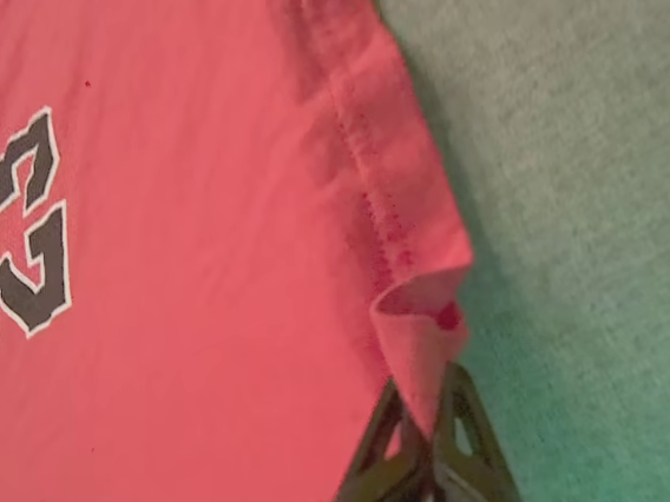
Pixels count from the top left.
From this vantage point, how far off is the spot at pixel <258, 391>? 14.4 cm.
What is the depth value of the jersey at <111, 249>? 20.0 cm.
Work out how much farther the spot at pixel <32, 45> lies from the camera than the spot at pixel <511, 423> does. 15.3 cm.
